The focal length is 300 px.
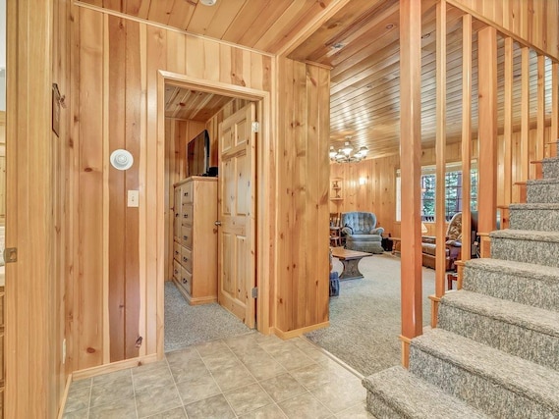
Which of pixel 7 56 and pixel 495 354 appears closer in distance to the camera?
pixel 7 56

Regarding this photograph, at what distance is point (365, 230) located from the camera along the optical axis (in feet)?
24.3

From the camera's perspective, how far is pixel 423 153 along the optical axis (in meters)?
7.19

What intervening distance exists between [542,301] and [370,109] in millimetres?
3340

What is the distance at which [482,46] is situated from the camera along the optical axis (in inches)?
86.8

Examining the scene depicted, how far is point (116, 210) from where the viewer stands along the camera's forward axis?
6.49 feet

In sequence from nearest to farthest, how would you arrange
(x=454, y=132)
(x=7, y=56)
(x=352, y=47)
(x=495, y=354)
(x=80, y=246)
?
(x=7, y=56) → (x=495, y=354) → (x=80, y=246) → (x=352, y=47) → (x=454, y=132)

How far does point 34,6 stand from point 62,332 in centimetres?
160

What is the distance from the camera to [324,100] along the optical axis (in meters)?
2.68

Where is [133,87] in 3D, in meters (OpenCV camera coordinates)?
(-1.01, -0.84, 2.02)

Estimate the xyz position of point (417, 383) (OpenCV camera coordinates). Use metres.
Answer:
(0.69, 0.87, 1.54)

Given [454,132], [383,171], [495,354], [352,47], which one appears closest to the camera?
[495,354]

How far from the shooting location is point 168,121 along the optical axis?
14.3 feet

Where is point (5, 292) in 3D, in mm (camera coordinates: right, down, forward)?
(-1074, 327, 1134)

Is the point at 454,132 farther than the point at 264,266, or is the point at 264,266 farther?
the point at 454,132

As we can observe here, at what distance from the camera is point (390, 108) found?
4.30 metres

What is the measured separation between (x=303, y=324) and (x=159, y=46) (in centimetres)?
243

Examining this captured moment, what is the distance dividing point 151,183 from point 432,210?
682 centimetres

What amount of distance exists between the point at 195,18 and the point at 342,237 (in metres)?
6.29

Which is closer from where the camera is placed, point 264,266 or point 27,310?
point 27,310

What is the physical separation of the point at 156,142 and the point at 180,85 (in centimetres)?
49

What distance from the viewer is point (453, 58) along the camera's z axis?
289 centimetres

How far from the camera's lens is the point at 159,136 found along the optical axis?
6.91 feet
